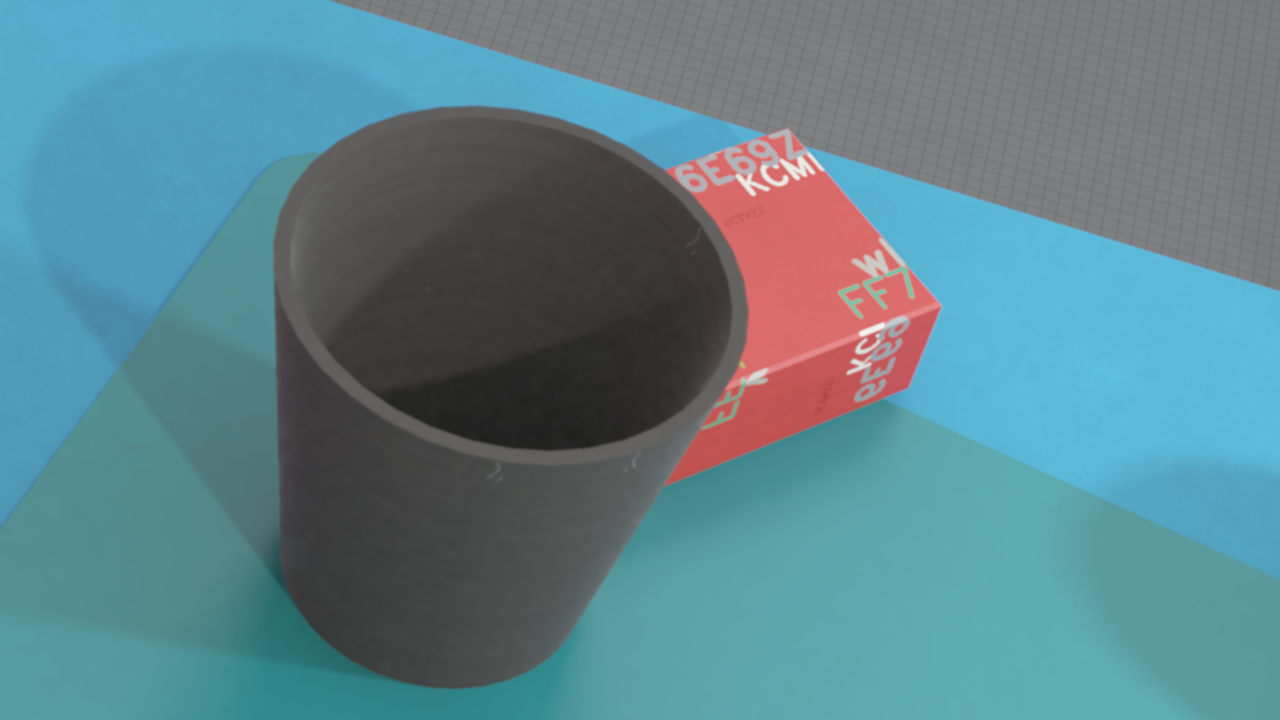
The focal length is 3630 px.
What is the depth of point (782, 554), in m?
0.697
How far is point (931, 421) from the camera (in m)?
0.729
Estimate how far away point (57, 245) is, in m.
0.711
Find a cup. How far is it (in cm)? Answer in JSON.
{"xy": [492, 342], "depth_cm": 67.6}
